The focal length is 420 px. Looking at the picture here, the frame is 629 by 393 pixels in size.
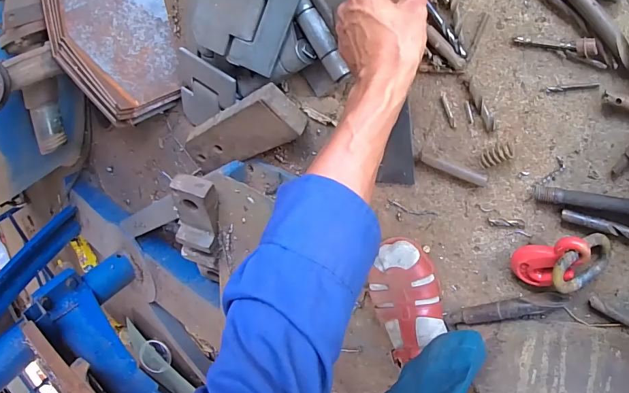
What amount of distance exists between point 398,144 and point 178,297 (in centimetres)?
56.6

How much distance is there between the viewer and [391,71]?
32.5 cm

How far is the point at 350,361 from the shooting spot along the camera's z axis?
0.690 metres

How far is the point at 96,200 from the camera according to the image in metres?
0.919

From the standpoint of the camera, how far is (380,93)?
325 mm

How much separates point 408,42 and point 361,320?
0.445 m

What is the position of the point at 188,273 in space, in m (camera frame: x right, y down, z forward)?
(-0.249, 0.144, 0.777)

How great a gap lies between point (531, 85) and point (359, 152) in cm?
19.8

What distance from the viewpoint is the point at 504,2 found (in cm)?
34.3

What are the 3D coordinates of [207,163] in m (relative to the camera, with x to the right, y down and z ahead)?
(-0.161, -0.049, 0.613)

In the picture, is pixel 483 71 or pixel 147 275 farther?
pixel 147 275

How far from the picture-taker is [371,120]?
320 millimetres

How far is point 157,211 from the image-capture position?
719 millimetres

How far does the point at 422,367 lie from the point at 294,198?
21.6 cm

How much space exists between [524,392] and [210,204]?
1.494ft

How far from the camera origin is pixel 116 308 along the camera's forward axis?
122.2 centimetres

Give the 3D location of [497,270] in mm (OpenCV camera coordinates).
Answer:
(219, 91, 466)

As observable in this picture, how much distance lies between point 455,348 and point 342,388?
0.454 metres

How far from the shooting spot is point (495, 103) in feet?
1.278
